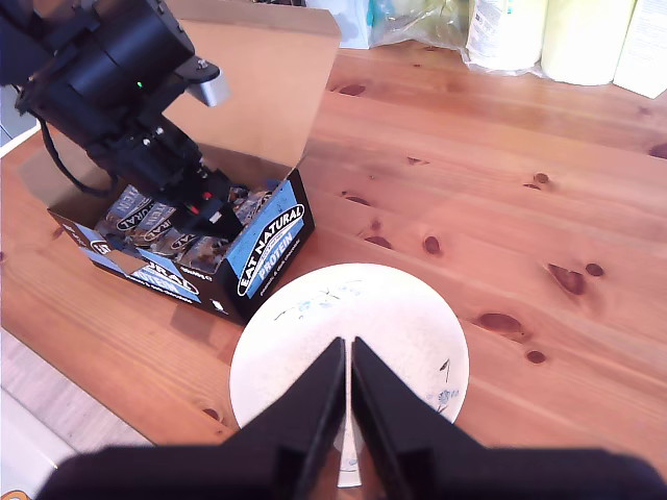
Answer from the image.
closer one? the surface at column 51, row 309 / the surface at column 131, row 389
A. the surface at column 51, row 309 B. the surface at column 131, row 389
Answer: B
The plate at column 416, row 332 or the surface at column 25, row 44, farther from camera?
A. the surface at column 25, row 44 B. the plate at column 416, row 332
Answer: B
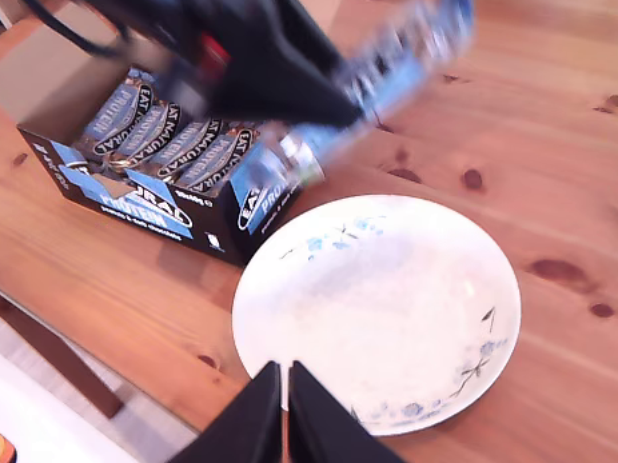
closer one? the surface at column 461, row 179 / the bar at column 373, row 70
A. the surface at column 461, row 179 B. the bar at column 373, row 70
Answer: B
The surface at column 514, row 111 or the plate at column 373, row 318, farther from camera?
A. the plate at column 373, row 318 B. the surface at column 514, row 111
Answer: B
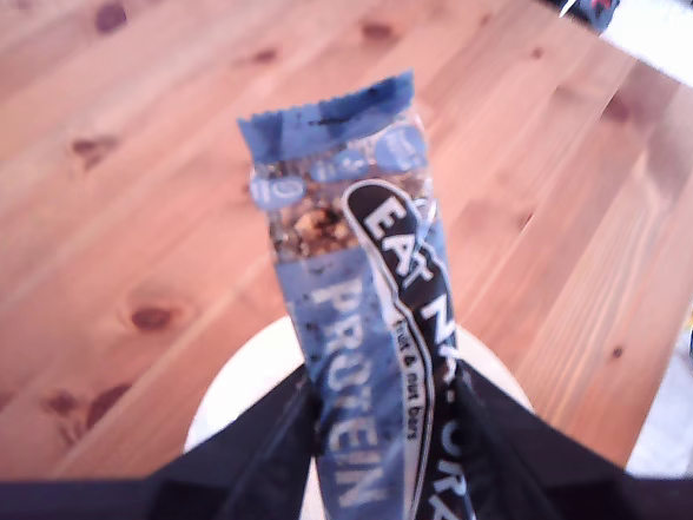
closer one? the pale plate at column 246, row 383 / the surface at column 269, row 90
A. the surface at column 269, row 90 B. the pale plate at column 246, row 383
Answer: B
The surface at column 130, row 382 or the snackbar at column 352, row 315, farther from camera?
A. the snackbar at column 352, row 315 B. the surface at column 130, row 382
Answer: B
